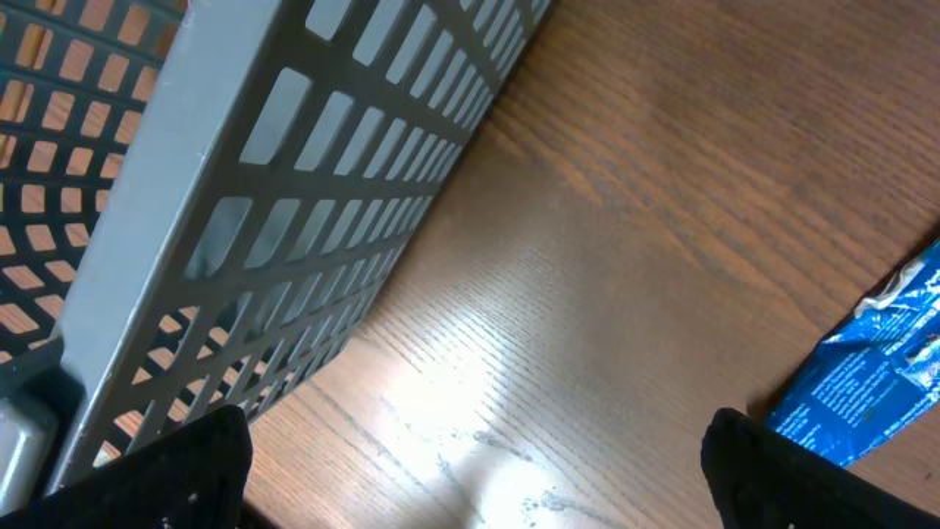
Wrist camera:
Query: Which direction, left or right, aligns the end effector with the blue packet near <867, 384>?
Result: right
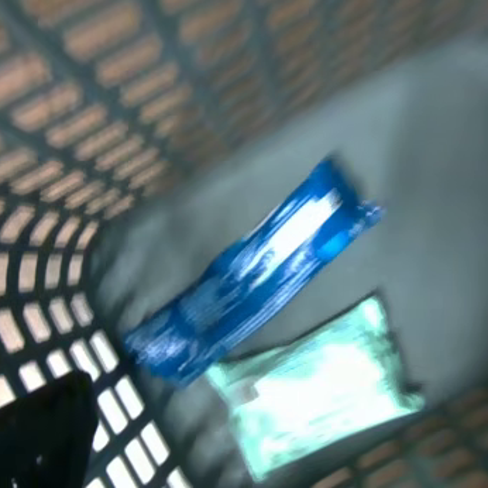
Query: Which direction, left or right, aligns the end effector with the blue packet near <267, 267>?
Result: left
